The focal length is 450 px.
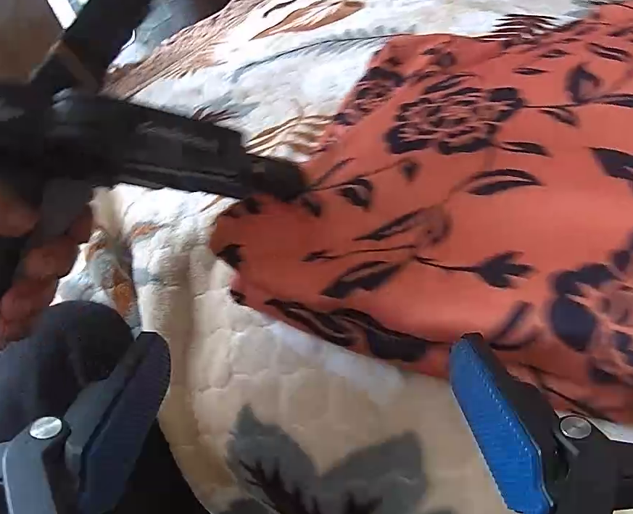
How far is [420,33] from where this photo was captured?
439 mm

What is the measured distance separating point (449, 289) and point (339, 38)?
41.7cm

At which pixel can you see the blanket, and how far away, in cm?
[370, 501], 17.6 cm

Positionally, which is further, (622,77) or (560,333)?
(622,77)

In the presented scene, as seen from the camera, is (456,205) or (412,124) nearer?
(456,205)

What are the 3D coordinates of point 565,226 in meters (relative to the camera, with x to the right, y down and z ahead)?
(0.102, -0.010, 0.162)

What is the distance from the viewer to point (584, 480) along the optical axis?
0.06 meters

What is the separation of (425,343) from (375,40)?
390 mm

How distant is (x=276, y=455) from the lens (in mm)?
205

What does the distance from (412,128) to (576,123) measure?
0.308ft

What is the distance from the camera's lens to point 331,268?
0.20 m

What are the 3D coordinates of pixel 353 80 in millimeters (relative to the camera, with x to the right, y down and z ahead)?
(36, -169, 403)

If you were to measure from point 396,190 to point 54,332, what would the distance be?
0.23m

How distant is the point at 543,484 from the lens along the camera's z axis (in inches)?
2.63

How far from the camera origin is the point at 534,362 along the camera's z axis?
0.15 m

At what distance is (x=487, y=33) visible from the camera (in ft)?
1.32

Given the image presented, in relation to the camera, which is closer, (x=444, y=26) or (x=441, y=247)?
(x=441, y=247)

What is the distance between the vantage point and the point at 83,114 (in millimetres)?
147
